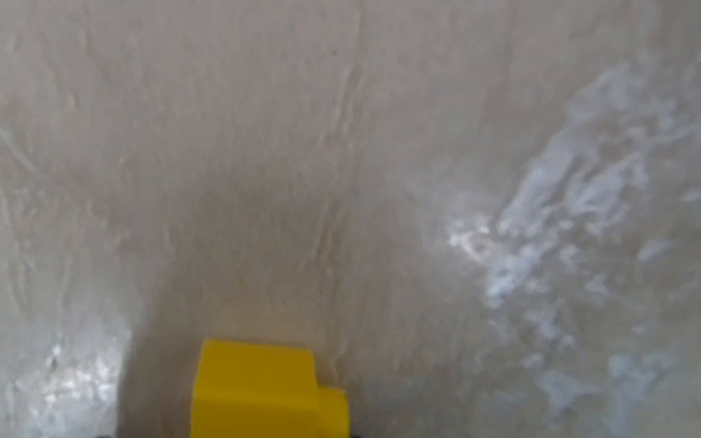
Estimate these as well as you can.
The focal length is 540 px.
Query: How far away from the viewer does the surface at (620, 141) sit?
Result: 9.4 cm
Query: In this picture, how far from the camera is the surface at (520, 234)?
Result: 9.6 cm
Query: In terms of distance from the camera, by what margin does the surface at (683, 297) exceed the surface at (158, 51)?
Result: 2.4 cm
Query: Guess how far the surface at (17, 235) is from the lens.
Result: 8.4 cm
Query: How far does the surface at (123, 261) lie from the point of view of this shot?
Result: 8.8 cm
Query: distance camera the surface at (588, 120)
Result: 9.2 cm
